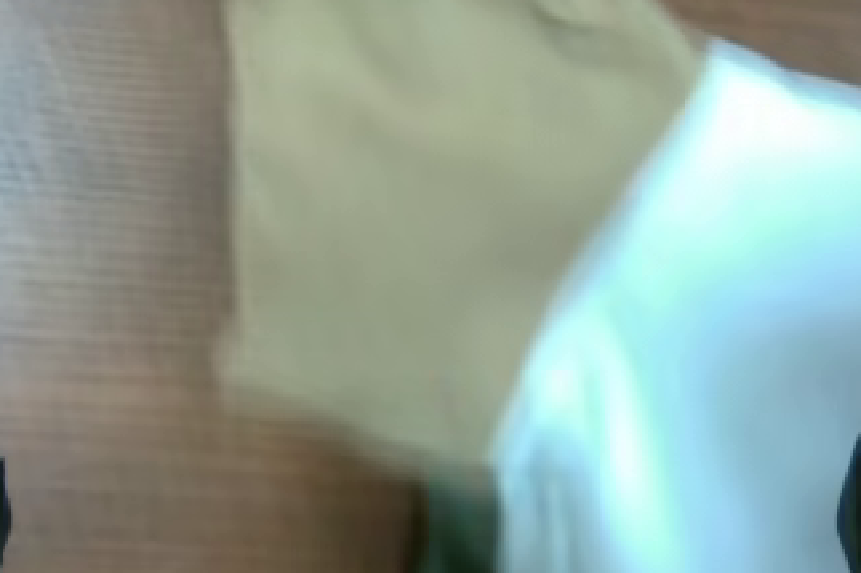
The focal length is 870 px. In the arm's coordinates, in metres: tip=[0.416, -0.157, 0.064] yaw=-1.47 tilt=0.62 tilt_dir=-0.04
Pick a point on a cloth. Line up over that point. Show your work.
Cloth: pixel (467, 65)
Going straight down, the gripper lands at: (387, 400)
Error right in the picture ≈ 0.015 m
Error up in the picture ≈ 0.068 m
Picture right, in the arm's axes = (cos(yaw), sin(yaw)) = (cos(-1.47), sin(-1.47)) = (0.101, -0.995)
Picture up, in the arm's axes = (-sin(yaw), cos(yaw)) = (0.995, 0.101)
Move = error right × picture right + error up × picture up = 0.015 × (0.101, -0.995) + 0.068 × (0.995, 0.101) = (0.069, -0.008) m
Target = tip + move = (0.416, -0.157) + (0.069, -0.008) = (0.485, -0.165) m
Length of the move = √(0.069² + (-0.008)²) = 0.069 m
Lined up to begin with (within 0.02 m)? 0.069 ≥ 0.02, so no
